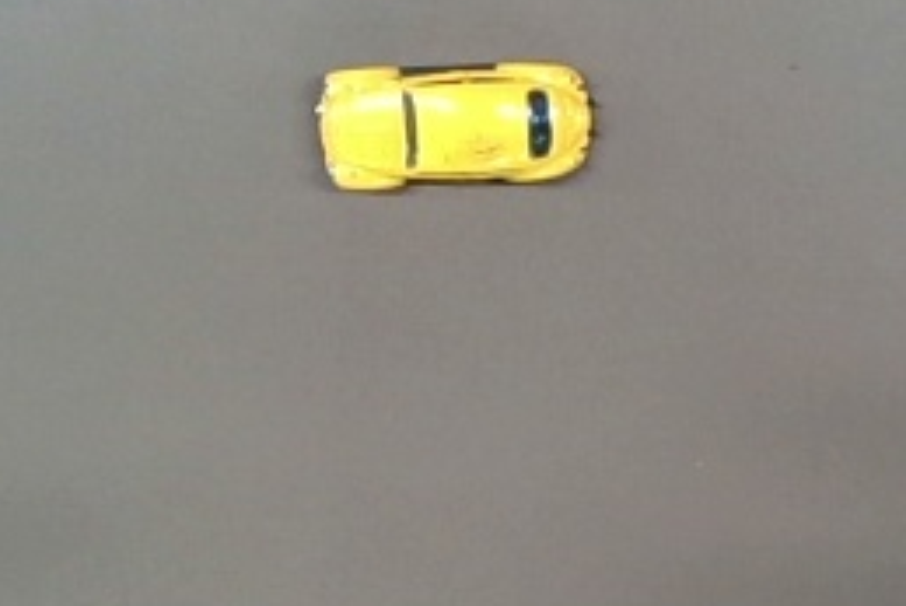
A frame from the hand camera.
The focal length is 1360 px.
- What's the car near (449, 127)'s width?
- Around 43mm across.
